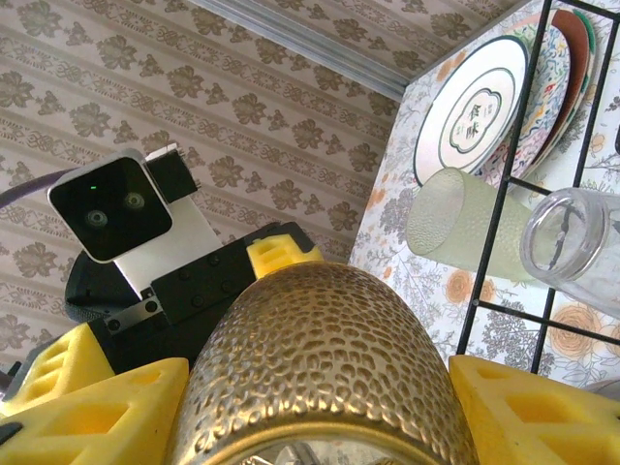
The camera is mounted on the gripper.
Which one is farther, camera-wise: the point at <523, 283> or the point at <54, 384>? That would be the point at <523, 283>.
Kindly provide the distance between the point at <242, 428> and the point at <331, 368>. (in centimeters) The distance is about 1.8 centimeters.
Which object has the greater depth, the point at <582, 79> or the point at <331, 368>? The more distant is the point at <582, 79>.
